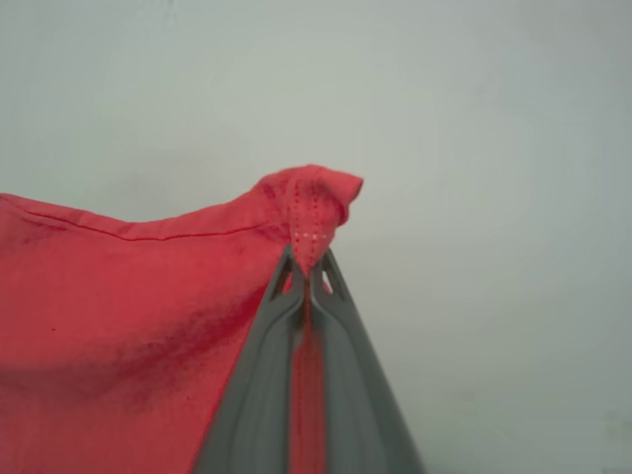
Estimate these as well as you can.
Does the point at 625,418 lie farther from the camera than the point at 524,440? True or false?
False

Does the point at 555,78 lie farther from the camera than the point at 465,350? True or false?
False

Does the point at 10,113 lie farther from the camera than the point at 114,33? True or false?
True

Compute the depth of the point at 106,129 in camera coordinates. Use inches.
18.7 inches

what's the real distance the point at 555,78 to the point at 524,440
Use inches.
17.8 inches

